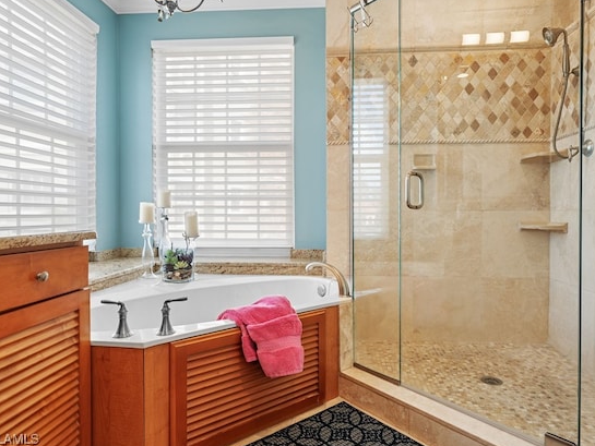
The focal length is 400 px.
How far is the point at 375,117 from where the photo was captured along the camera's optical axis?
2.51 metres

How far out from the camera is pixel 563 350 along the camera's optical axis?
218cm

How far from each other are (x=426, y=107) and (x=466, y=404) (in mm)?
1704

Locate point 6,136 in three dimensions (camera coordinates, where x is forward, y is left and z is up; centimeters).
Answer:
(220, 156, 46)

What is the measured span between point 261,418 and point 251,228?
1.56 m

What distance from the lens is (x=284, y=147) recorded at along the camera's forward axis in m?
3.09

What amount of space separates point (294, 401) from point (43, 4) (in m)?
2.66

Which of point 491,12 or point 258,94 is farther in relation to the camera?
point 258,94

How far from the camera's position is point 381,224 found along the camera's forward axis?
2.44 m

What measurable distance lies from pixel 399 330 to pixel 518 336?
76 centimetres

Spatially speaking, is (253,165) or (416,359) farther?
(253,165)

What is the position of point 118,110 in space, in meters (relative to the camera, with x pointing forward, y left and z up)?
(3.18, 1.39, 0.88)

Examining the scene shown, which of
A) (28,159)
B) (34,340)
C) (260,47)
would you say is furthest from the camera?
(260,47)

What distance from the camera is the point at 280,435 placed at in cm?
181

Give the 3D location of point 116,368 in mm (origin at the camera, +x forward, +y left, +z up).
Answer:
(1497, 661, -531)

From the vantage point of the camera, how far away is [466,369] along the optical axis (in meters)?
2.15

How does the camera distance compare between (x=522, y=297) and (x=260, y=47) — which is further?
(x=260, y=47)

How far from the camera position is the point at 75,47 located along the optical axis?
272 centimetres

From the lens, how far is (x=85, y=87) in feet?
9.37

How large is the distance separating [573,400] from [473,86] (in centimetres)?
180

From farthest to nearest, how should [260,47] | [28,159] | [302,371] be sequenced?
[260,47], [28,159], [302,371]

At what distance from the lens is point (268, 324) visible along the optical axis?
180 centimetres

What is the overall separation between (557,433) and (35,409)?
177 cm
